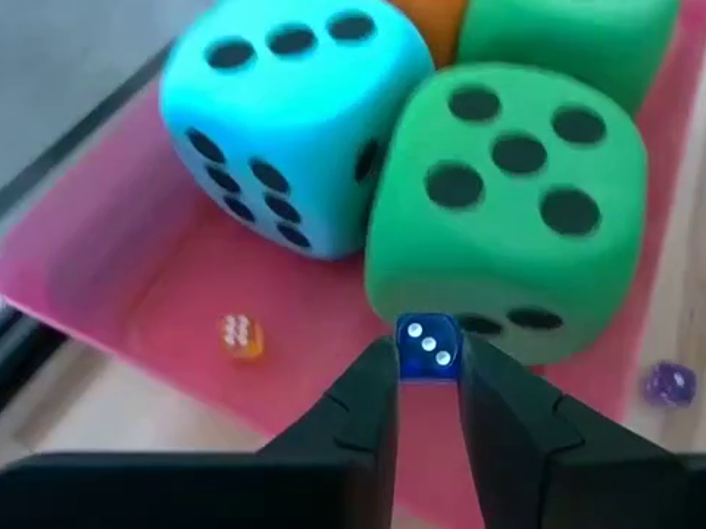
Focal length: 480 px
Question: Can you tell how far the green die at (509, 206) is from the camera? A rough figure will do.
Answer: About 129 mm.

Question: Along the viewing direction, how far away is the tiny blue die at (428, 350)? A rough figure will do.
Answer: Maybe 99 mm.

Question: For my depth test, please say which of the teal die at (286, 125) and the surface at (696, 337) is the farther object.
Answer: Looks like the surface at (696, 337).

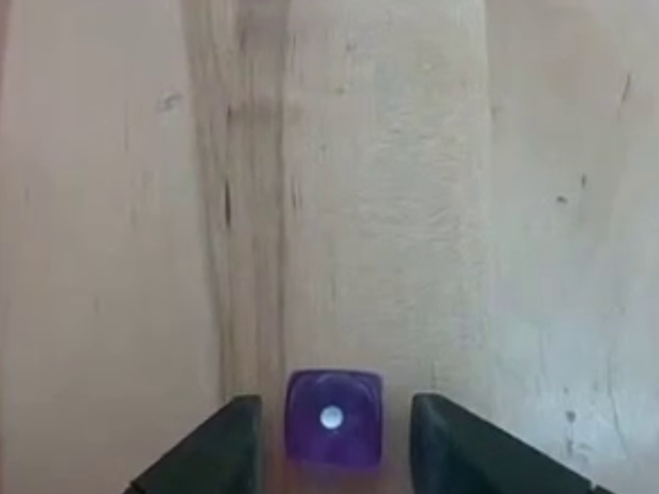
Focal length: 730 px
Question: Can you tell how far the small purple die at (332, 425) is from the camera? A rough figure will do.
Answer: About 107 mm.

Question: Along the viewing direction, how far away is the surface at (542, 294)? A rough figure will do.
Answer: Maybe 113 mm.

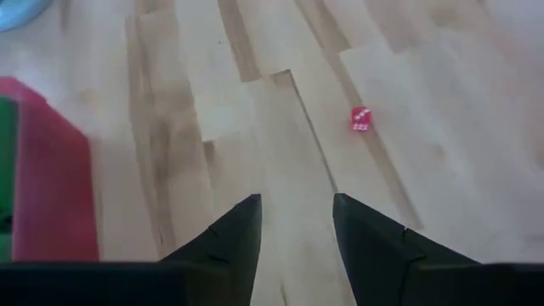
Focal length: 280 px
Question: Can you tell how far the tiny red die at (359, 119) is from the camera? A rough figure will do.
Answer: About 198 mm.

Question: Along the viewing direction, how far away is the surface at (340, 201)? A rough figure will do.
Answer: Maybe 101 mm.

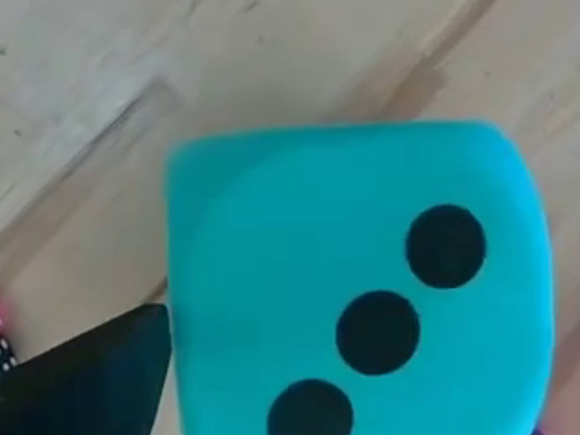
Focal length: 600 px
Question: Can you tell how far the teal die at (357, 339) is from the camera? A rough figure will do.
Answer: About 116 mm.

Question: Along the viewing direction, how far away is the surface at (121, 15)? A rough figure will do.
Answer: Maybe 182 mm.

